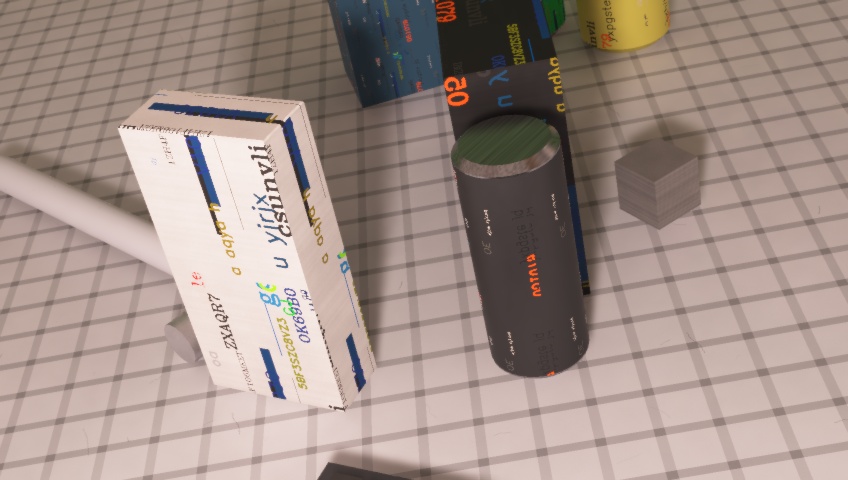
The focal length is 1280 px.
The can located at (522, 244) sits 61.5 cm from the camera.
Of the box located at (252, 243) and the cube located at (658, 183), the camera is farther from the cube.
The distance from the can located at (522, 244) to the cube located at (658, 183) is 15.5 cm.
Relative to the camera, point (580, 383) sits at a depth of 66.1 cm.
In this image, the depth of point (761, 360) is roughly 65.0 cm.
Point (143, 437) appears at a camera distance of 69.0 cm.
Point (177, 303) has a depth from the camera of 78.6 cm.
